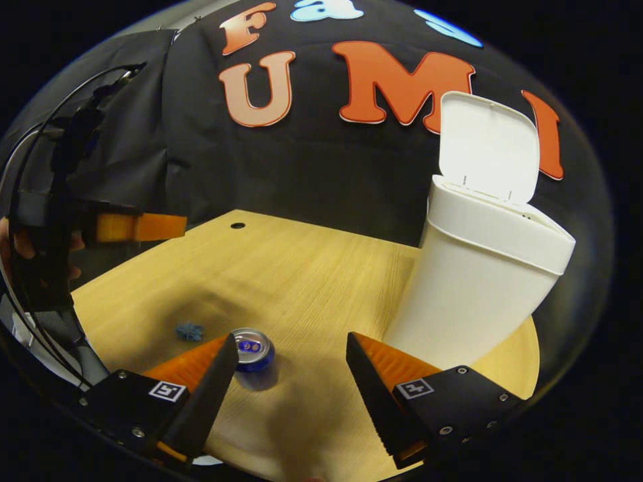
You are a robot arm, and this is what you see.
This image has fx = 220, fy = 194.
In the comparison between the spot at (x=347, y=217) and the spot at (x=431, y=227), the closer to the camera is the spot at (x=431, y=227).
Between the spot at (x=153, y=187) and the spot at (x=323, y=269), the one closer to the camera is the spot at (x=323, y=269).
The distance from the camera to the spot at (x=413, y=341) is 23.9 cm.
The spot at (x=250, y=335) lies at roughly 20.7 cm from the camera.
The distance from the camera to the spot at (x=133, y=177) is 47.4 cm.
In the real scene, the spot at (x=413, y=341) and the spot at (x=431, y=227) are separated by 17.1 cm, point to point.
